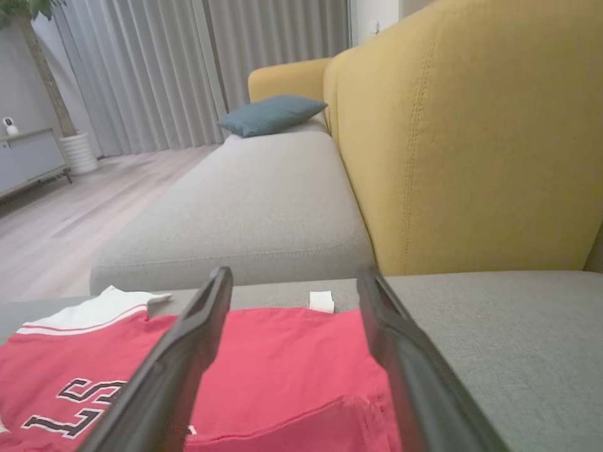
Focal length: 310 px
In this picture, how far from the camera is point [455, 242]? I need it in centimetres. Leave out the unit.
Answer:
45.0
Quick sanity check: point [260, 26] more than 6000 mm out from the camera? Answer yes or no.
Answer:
No.
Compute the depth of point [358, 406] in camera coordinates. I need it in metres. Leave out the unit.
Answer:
0.184
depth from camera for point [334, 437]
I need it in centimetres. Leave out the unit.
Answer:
18.0
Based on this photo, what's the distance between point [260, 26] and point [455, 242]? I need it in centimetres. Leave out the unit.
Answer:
348.1
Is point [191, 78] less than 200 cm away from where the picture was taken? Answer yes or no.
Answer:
No.
